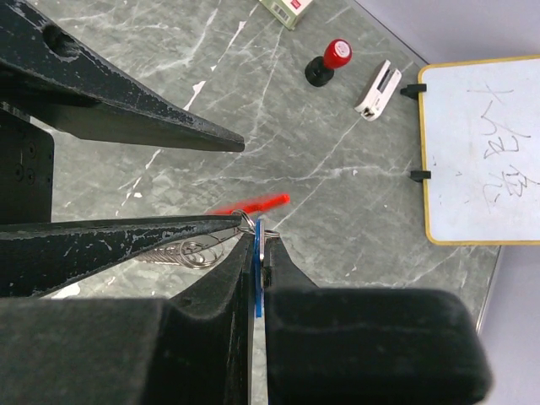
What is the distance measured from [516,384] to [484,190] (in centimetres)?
32.0

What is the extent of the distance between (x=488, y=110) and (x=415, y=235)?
23.3 centimetres

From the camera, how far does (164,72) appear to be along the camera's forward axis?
16.83 inches

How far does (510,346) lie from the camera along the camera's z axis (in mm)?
569

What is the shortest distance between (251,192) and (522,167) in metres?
0.42

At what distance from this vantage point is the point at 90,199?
1.245 ft

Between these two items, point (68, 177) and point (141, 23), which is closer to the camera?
point (68, 177)

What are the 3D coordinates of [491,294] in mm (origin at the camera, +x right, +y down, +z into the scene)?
(408, 180, 623)

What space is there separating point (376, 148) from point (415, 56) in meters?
0.22

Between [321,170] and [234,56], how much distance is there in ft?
0.67

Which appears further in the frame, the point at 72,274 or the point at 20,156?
the point at 20,156

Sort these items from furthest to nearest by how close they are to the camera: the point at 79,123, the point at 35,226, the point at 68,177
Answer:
the point at 68,177 > the point at 79,123 > the point at 35,226

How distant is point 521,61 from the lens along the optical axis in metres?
0.52

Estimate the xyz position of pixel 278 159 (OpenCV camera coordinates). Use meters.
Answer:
(0.002, -0.058, 0.473)

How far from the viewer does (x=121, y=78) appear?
10.3 centimetres

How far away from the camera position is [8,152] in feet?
0.36

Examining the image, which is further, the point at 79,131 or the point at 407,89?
the point at 407,89

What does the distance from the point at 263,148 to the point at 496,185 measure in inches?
14.61

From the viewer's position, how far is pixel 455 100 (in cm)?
53.9

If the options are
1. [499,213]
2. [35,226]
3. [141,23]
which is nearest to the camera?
[35,226]

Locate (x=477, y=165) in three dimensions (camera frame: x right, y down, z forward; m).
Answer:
(0.320, -0.055, 0.525)

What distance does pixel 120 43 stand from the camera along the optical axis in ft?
1.35

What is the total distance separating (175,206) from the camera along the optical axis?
413 millimetres
